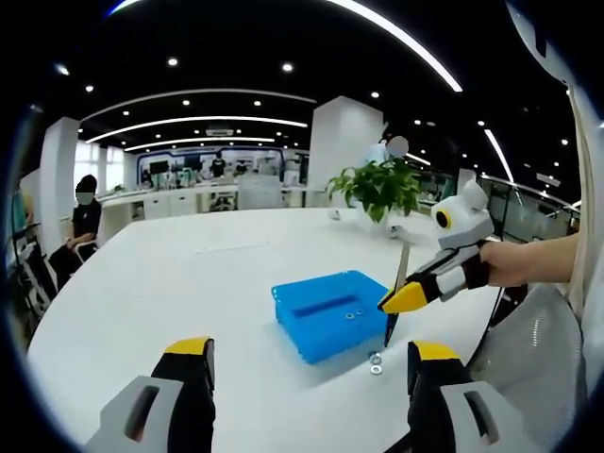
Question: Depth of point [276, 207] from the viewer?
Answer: That's 1972 millimetres.

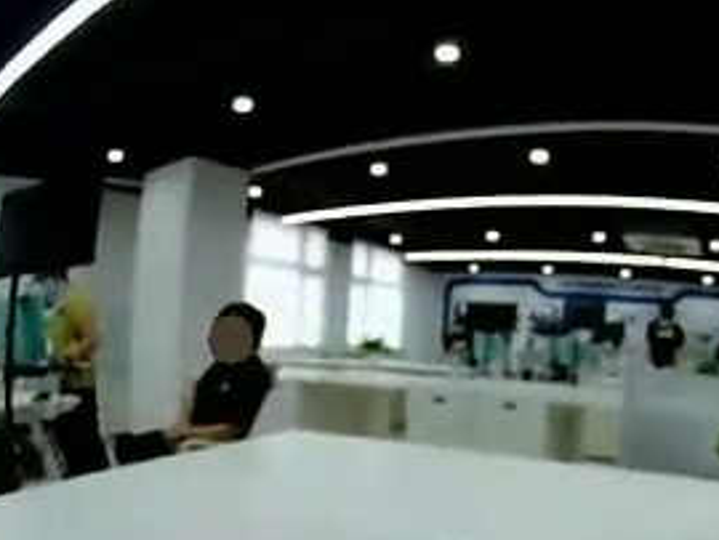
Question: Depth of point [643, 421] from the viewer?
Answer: That's 1573 millimetres.

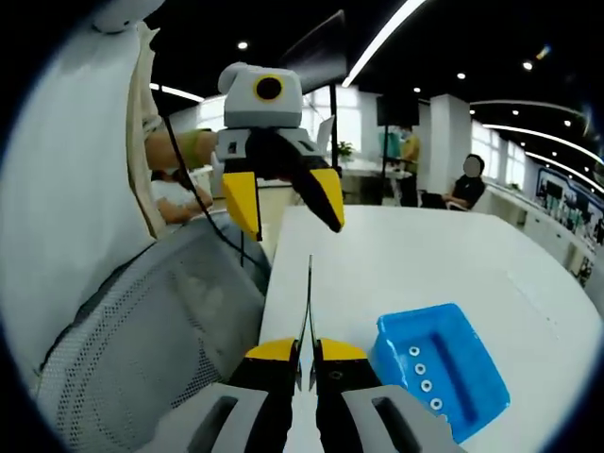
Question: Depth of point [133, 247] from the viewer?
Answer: That's 147 millimetres.

